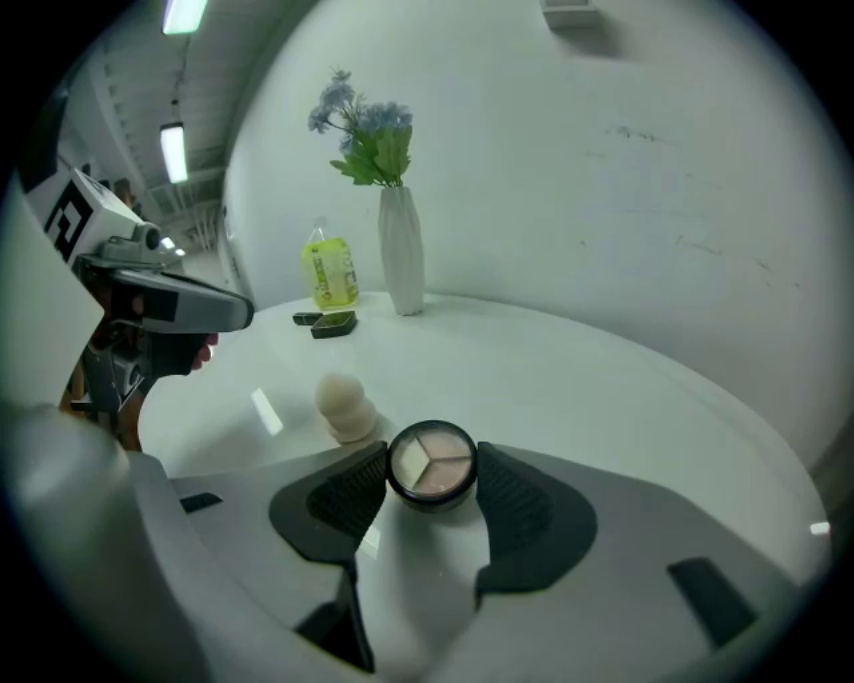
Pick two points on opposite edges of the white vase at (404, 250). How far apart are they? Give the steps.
Physical span ≈ 6.4 cm
Edge pixels: (382, 253), (422, 248)
Span in the image = sqrt((422 - 382)^2 + (253 - 248)^2) = 40 px
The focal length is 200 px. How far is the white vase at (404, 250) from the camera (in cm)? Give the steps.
Distance from the camera = focal length * physical span / span in the image = 200 * 6.4 / 40 = 32.0 cm
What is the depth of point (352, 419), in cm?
13.3
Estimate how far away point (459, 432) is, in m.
0.10
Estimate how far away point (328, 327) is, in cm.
30.3
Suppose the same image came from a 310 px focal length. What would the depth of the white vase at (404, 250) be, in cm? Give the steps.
Distance from the camera = focal length * physical span / span in the image = 310 * 6.4 / 40 = 49.6 cm
